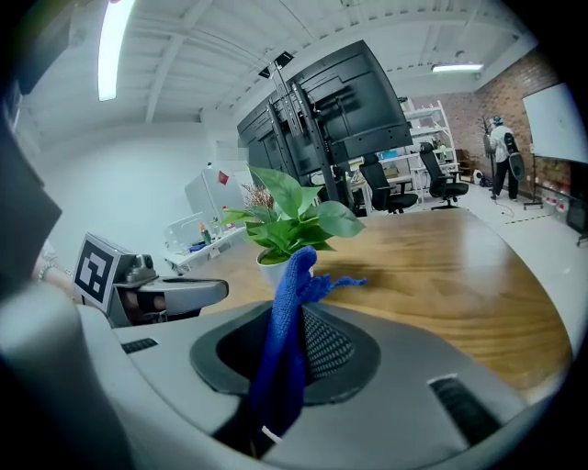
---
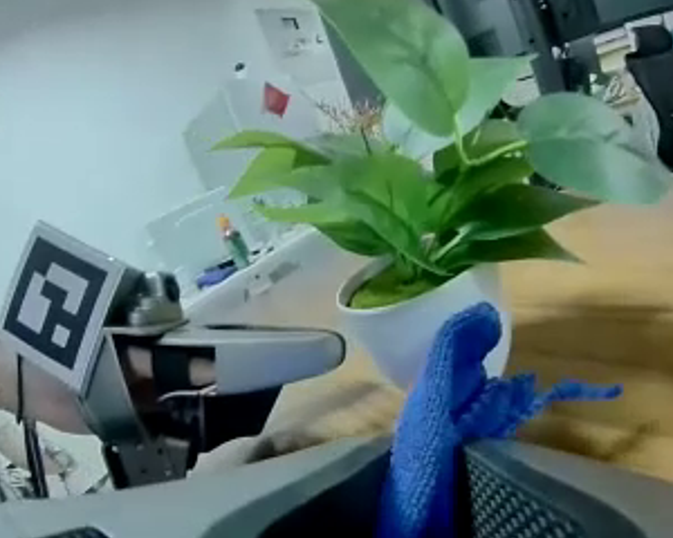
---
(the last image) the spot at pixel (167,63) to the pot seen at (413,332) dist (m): 2.2
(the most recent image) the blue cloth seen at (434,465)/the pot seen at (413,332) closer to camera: blue cloth
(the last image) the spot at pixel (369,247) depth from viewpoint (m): 0.2
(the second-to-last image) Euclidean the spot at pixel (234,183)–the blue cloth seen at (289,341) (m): 1.9
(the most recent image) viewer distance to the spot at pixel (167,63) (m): 1.7
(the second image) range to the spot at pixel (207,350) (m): 0.2
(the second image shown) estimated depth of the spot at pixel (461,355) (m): 0.1
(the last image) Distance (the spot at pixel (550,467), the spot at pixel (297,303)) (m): 0.5
